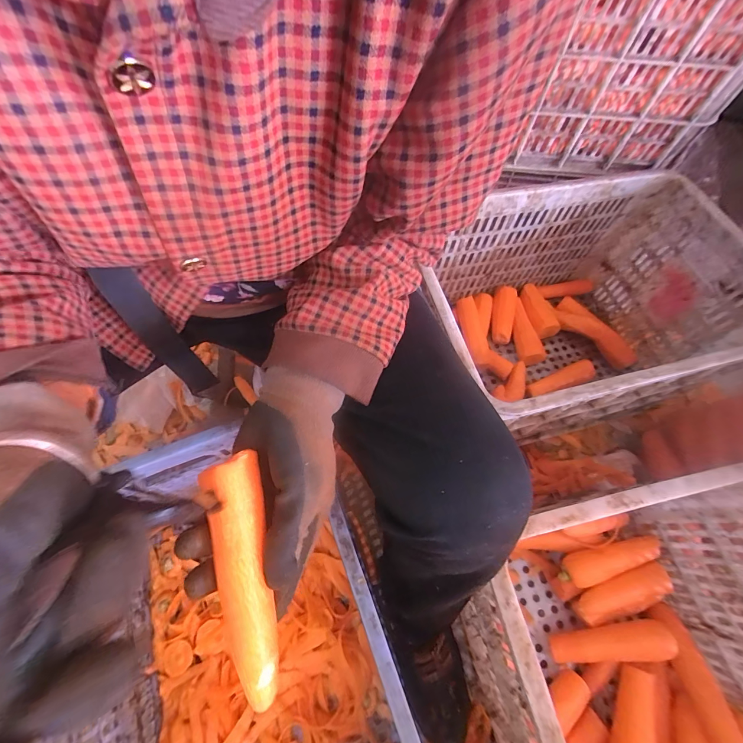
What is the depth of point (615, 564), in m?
0.498
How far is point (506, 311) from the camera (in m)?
0.722
